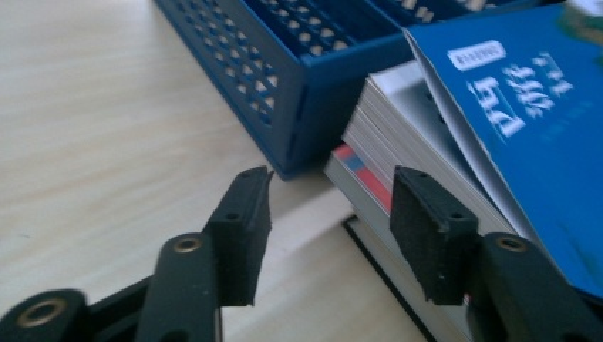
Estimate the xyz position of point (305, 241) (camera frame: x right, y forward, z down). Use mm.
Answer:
(2, 196, 45)

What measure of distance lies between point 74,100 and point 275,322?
0.688 feet

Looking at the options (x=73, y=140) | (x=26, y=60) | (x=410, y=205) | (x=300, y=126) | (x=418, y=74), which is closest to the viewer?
(x=410, y=205)

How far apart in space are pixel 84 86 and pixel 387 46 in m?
0.222

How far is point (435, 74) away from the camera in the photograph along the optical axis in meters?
0.123

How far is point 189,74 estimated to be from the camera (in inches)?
10.27

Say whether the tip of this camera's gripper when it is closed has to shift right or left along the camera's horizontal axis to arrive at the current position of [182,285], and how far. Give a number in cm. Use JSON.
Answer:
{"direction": "left", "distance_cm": 3.1}

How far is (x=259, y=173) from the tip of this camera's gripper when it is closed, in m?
0.029

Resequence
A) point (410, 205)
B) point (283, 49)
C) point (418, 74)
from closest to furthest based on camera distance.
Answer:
point (410, 205) → point (418, 74) → point (283, 49)

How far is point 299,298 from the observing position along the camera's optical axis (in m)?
0.176

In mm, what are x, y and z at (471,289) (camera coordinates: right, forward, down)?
(39, 71, 27)

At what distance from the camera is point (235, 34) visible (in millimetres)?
197

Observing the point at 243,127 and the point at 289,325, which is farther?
the point at 243,127

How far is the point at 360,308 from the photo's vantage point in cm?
17.9

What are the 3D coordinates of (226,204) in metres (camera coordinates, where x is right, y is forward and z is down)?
(-0.019, 0.079, 0.008)

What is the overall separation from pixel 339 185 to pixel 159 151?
0.436 ft

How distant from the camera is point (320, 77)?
160 millimetres

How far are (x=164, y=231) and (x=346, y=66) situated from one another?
0.142 meters

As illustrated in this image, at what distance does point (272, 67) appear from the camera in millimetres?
171

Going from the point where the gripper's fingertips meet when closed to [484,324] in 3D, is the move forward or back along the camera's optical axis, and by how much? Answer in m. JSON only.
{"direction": "back", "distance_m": 0.049}

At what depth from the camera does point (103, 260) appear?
168 millimetres

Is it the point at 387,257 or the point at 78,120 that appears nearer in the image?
the point at 387,257

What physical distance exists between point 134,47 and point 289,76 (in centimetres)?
18.4

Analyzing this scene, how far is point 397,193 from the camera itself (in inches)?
3.68

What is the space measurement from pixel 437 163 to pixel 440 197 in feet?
0.138

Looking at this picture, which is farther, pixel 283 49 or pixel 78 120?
pixel 78 120

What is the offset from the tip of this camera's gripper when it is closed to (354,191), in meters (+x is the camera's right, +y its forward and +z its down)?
(0.015, 0.031, 0.002)
